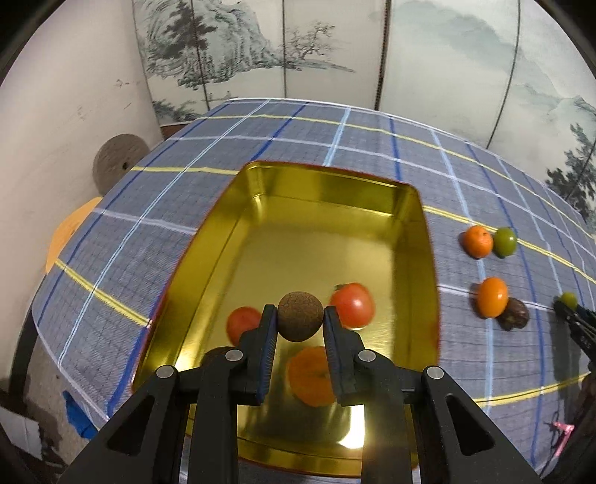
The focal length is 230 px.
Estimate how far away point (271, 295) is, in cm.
18.6
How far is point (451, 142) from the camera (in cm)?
39.6
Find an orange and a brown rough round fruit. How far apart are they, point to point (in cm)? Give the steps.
Orange: pixel (311, 376), depth ≈ 12.0 cm
Brown rough round fruit: pixel (300, 315), depth ≈ 10.9 cm
Difference in the image plane ≈ 4.2 cm
Depth difference = 12.0 - 10.9 = 1.1 cm
Total distance = √(difference in the image plane² + depth difference²) = √(4.2² + 1.1²) = 4.3 cm
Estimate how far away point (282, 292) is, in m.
0.19
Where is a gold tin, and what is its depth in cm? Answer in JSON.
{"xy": [328, 179], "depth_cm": 22.0}
